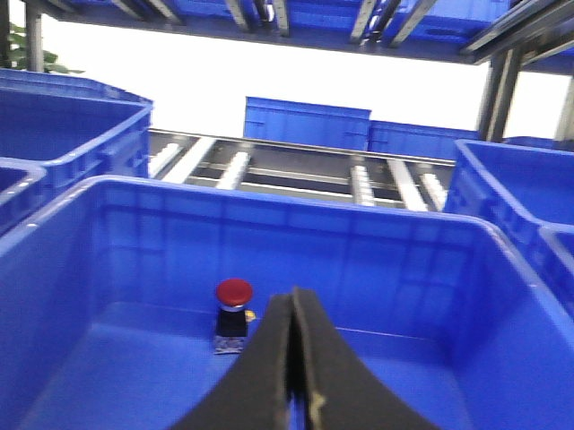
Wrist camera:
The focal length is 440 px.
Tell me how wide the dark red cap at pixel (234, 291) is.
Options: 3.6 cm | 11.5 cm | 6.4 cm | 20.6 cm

3.6 cm

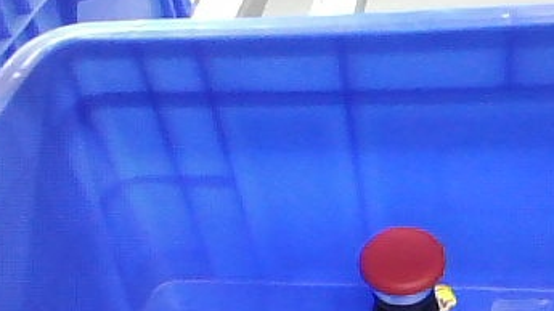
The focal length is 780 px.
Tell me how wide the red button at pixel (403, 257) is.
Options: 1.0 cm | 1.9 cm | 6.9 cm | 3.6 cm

3.6 cm

